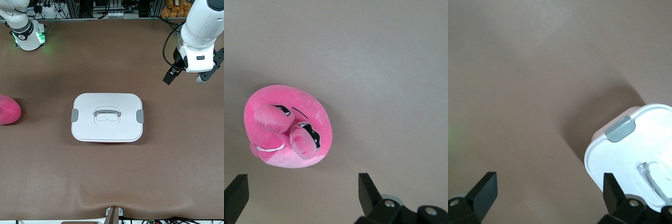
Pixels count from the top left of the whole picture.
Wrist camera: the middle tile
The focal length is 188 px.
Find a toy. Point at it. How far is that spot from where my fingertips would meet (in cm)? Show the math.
Where the fingertips would meet: pixel (303, 176), depth ≈ 16.4 cm
Toy: pixel (288, 127), depth ≈ 26.7 cm
Ahead = object depth − fingertip depth = 26.7 − 16.4 = 10.3 cm
Right of the fingertips ≈ -2.8 cm
Down from the fingertips ≈ -3.2 cm
Total distance = √(ahead² + right² + down²) = √(10.3² + (-2.8)² + (-3.2)²) = 11.1 cm
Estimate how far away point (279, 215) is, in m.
0.485
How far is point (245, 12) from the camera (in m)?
0.412
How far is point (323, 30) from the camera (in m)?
0.409
